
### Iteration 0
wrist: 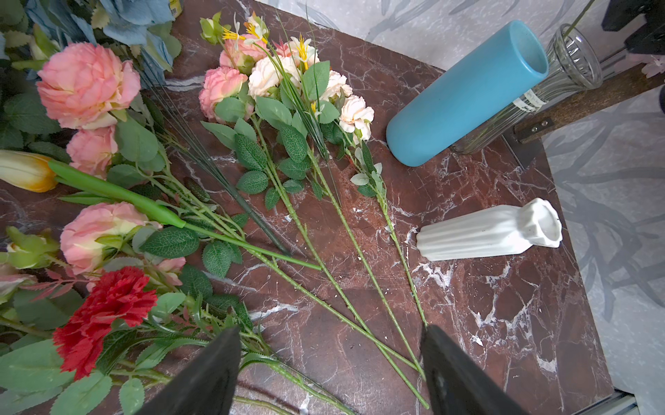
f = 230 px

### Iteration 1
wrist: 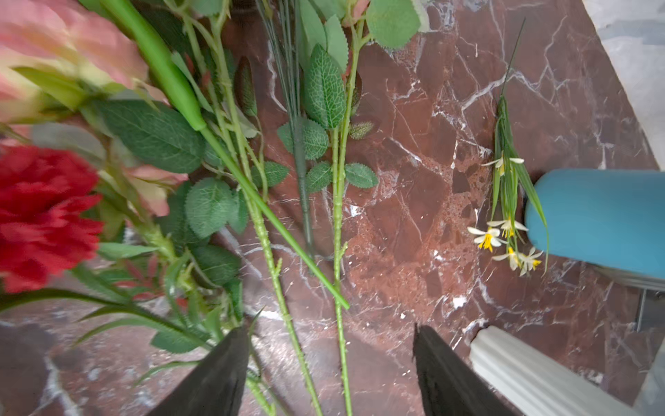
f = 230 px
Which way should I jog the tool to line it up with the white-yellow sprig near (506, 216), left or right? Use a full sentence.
To center on the white-yellow sprig near (506, 216), the arm must translate right.


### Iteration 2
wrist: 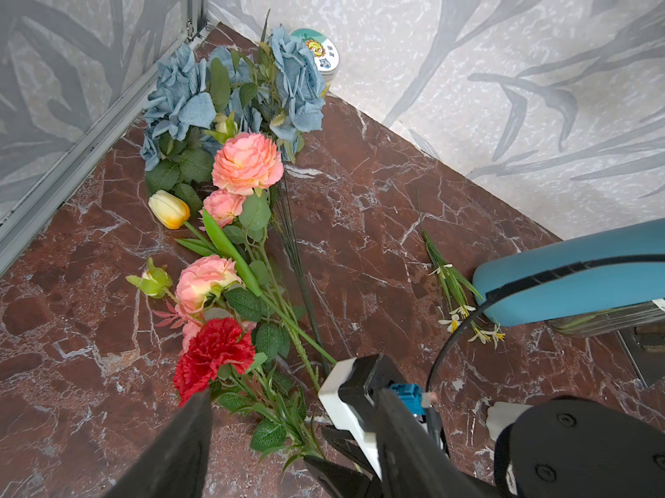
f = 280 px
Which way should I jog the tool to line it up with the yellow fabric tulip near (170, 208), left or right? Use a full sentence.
The lateral correction needed for the yellow fabric tulip near (170, 208) is to the left.

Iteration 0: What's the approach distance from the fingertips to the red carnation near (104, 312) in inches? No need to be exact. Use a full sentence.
The gripper's remaining advance to be level with the red carnation near (104, 312) is 2 inches.


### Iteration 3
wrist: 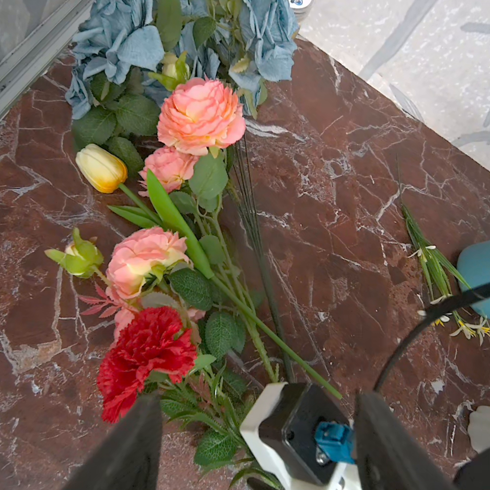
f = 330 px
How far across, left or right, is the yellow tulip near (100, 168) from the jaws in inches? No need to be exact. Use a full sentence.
To be in line with the yellow tulip near (100, 168), the fingertips should slide 6 inches left.

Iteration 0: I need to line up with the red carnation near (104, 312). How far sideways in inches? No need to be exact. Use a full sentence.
To be in line with the red carnation near (104, 312), the fingertips should slide 6 inches left.

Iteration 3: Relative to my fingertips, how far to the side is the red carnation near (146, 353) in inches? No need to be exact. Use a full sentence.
I need to move sideways to line up with the red carnation near (146, 353), and the move is 3 inches left.

